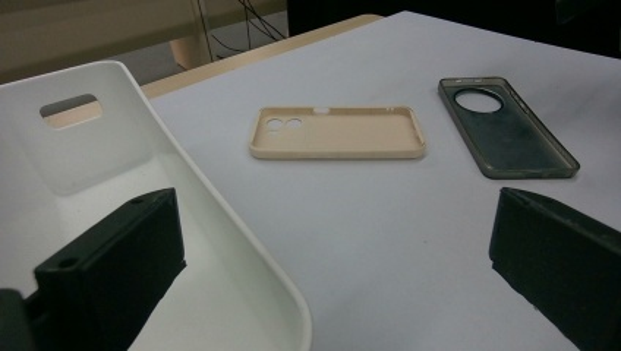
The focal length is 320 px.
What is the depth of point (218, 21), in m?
1.654
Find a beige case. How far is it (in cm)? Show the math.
Location: (298, 132)
Edge pixels: (254, 133), (421, 133)
Apparent size = 421 - 254 = 167 px
Physical size ~ 17.1 cm
Depth = focal length * physical size / apparent size = 320 * 17.1 / 167 = 32.8 cm
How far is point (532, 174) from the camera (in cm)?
27.7
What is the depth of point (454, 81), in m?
0.398
